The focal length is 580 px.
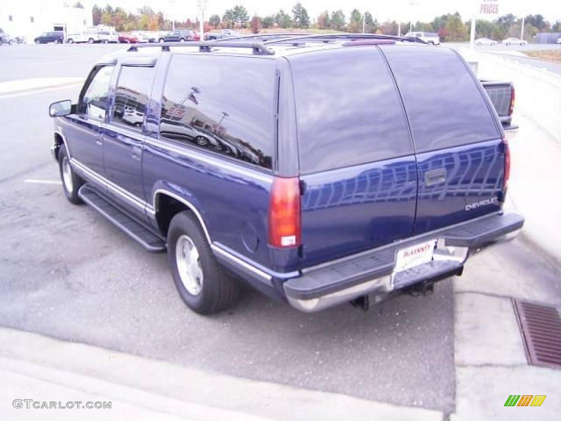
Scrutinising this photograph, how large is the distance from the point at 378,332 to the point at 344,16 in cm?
7181

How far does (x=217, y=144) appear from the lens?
3.80 m

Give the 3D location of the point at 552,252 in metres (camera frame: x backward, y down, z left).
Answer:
(-5.37, 0.39, -2.54)

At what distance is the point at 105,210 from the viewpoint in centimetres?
583

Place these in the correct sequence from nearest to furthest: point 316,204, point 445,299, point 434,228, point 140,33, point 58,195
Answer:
1. point 316,204
2. point 434,228
3. point 445,299
4. point 58,195
5. point 140,33

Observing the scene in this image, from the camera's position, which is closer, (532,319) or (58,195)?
(532,319)

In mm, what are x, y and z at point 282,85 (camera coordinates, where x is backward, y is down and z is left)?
(-3375, -734, -14)

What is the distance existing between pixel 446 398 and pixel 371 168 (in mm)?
1419

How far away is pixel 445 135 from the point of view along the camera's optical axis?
3.89 m

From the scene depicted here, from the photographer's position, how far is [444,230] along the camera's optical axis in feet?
12.9

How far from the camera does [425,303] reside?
451cm

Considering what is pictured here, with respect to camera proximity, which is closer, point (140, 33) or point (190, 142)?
point (190, 142)

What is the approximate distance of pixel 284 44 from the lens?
4.04 metres

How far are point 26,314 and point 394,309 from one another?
9.39 ft

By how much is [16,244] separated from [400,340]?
4075mm

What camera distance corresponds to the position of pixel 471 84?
4215mm

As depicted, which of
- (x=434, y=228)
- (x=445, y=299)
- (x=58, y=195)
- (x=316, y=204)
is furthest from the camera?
(x=58, y=195)

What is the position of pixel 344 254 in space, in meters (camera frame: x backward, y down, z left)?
(-3.50, 0.27, -0.39)

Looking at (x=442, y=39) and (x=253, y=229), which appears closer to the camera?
(x=253, y=229)

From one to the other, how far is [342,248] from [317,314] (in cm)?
107

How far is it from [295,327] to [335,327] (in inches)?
11.3

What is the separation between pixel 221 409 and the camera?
334 centimetres

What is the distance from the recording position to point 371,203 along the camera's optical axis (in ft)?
11.5
